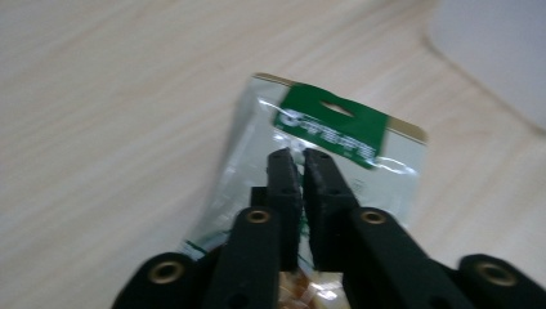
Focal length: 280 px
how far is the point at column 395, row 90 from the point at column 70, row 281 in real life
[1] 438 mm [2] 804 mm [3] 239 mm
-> 3
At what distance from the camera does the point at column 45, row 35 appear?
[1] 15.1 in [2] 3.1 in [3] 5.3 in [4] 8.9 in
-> 4
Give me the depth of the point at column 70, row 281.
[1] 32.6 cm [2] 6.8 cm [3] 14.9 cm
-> 3
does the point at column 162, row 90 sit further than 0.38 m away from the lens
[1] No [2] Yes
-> 1
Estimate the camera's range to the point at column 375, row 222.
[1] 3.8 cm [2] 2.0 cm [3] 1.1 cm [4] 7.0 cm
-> 4
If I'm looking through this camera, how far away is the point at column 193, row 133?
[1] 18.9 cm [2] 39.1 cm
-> 1
